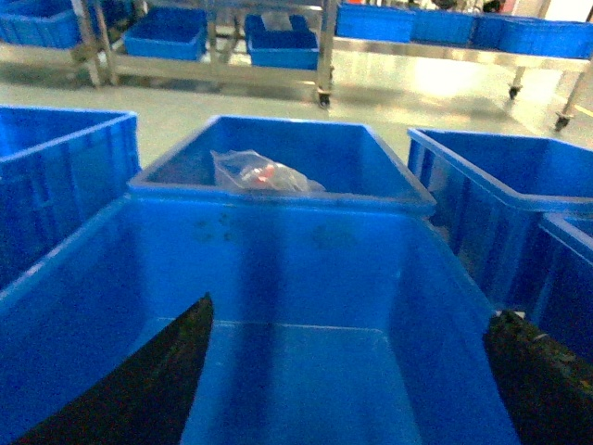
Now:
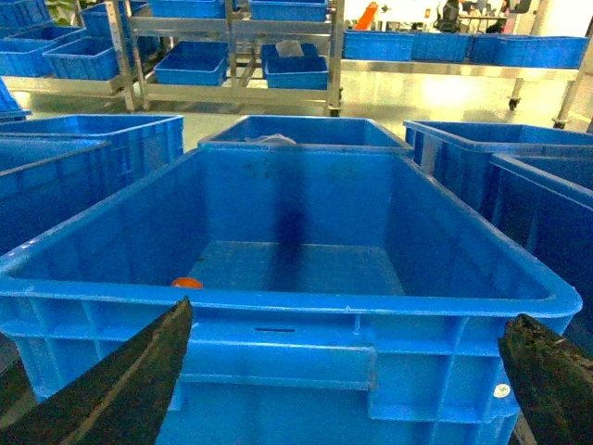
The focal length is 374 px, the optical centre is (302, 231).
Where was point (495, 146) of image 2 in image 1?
[544, 202]
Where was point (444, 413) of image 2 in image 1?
out of view
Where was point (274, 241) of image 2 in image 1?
[238, 319]
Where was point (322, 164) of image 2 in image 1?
[307, 224]
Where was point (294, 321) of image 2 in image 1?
out of view
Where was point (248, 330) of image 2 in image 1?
out of view
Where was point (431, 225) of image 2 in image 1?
[483, 396]
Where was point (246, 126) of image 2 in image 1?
[213, 132]
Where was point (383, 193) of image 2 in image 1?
[389, 264]
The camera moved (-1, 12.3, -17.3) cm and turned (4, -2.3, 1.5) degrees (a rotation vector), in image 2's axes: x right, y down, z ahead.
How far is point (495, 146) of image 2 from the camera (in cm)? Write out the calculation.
Match in image 1: (544, 202)
Lens distortion: small
Corrected for the turn = (544, 202) rotated by (-4, 2.3, -1.5) degrees = (564, 221)
Shift in y = 221 - 146 = 75 px
Pixels from centre = 221 - 231 = -10 px
Depth = (focal length * move down - pixels from centre * move ahead) / shift = (374 * 12.3 - (-10) * (-17.3)) / 75 = (4600.2 - 173) / 75 = 4427.2 / 75 = 59.0 cm
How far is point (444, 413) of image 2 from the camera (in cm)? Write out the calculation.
Match in image 1: out of view, so can't triangulate
Depth ≈ 21.1 cm
